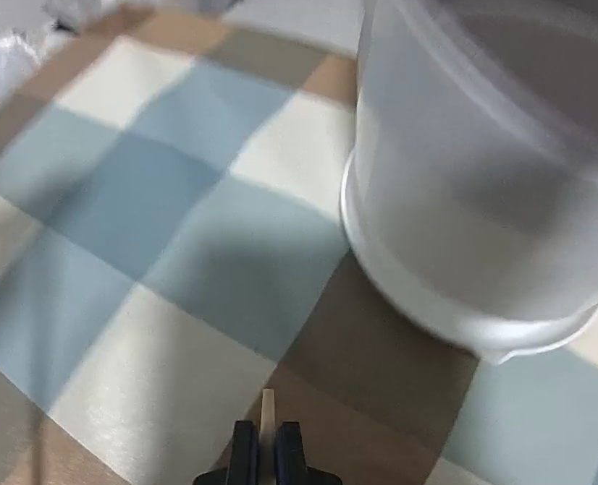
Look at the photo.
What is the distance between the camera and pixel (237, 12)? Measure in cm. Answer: Roughly 98.2 centimeters.
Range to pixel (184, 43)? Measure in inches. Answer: 9.9 inches or so.
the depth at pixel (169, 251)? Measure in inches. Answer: 7.0 inches from the camera.
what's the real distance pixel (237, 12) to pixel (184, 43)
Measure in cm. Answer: approx 85.7 centimeters
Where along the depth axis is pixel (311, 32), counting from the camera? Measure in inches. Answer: Pixel (311, 32) sits about 36.7 inches away.
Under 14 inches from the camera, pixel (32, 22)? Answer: no
